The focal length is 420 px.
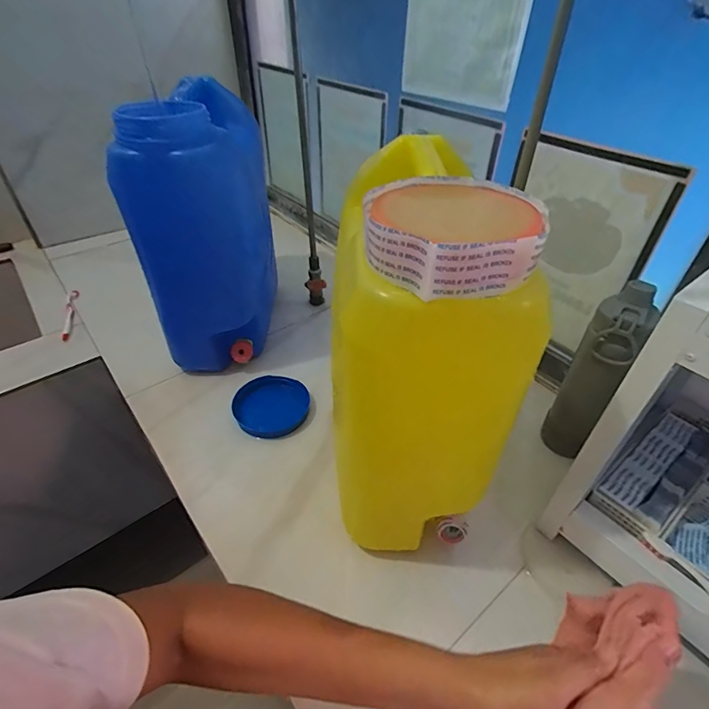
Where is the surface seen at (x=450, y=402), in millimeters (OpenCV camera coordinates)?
(77, 38, 340)

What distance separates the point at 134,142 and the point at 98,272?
739mm

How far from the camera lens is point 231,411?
0.686 meters

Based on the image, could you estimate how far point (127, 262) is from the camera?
1.167 m

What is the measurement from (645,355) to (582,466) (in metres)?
0.155

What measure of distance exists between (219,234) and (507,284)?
1.838 feet

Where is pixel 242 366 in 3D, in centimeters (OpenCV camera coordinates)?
(-20.6, 2.1, 77.8)

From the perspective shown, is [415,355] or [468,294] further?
[415,355]

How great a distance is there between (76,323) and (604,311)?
3.141 feet

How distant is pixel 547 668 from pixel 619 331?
0.374 meters

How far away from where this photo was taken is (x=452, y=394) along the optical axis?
33.6 centimetres

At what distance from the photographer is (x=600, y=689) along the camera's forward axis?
0.277 m

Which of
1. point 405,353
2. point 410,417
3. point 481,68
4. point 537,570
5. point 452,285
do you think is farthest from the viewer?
point 481,68

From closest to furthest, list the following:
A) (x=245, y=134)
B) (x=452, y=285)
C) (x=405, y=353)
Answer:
(x=452, y=285) < (x=405, y=353) < (x=245, y=134)

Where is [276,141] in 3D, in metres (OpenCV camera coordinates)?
(-0.244, -0.660, 1.316)

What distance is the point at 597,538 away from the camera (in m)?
0.496

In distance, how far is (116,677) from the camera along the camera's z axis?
0.254 m

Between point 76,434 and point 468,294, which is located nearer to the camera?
point 468,294

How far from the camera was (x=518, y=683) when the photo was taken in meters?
0.279

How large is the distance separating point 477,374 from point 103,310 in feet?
2.936

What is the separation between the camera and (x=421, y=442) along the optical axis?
36.7 centimetres

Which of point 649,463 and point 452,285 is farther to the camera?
point 649,463

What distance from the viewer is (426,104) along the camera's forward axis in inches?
30.28
